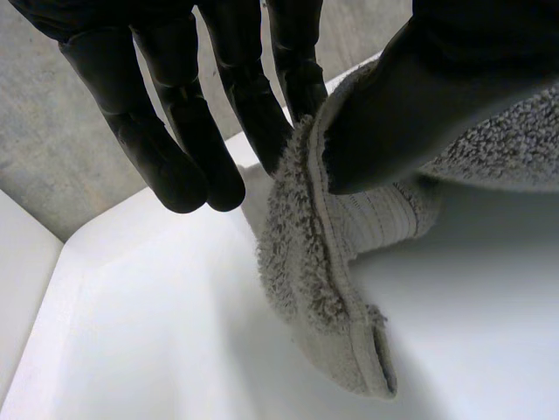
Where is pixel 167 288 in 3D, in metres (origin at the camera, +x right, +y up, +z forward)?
(-0.116, -0.077, 0.350)

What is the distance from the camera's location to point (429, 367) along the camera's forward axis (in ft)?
0.622

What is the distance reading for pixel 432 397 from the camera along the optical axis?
0.585 ft

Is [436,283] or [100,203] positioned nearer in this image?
[436,283]

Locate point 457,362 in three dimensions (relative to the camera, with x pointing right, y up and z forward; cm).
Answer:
(9.6, -8.2, 18.5)

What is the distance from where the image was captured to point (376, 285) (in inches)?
9.56

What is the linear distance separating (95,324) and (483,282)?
361mm

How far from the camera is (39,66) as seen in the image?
455 mm

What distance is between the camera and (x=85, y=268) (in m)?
0.458

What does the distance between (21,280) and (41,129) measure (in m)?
0.215

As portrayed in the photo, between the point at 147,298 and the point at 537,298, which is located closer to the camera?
the point at 537,298

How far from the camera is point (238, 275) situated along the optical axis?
0.317 m

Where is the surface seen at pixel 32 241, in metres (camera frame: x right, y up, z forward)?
(-0.365, -0.043, 0.500)

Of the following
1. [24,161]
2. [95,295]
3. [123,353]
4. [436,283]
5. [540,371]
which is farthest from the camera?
[24,161]

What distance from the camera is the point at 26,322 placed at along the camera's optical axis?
0.410 m

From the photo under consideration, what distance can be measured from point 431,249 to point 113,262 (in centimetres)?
37.9

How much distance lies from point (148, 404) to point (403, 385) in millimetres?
186

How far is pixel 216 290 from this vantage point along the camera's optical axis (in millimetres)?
314

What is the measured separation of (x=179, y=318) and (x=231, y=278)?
0.190 ft

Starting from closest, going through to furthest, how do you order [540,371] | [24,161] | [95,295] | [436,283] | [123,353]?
[540,371]
[436,283]
[123,353]
[95,295]
[24,161]

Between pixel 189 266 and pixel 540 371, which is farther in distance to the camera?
pixel 189 266

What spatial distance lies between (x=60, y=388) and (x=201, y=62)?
44.3 cm

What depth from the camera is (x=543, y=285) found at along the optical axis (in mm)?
195
